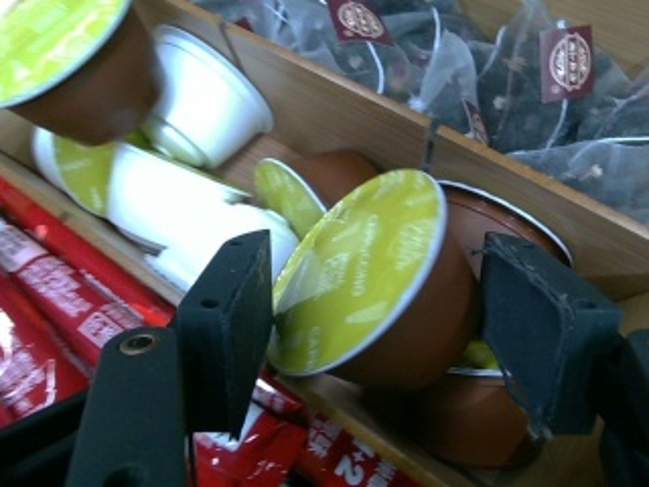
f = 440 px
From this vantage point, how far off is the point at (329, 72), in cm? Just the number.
12.1
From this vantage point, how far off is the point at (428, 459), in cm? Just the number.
9.8
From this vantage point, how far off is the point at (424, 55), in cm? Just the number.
14.1
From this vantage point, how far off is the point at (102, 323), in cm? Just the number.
11.3
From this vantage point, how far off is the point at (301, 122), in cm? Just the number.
15.5
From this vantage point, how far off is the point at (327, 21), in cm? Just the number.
13.9
